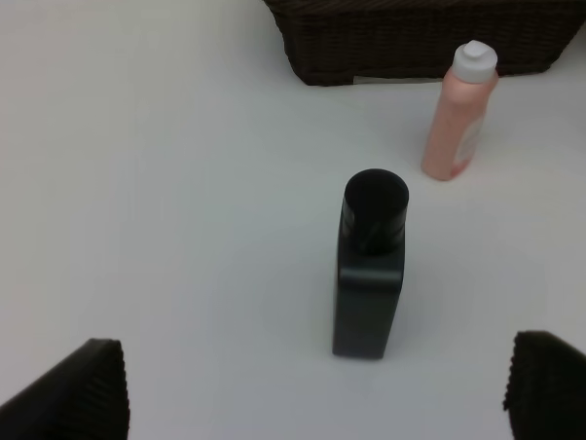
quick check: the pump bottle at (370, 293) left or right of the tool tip Right
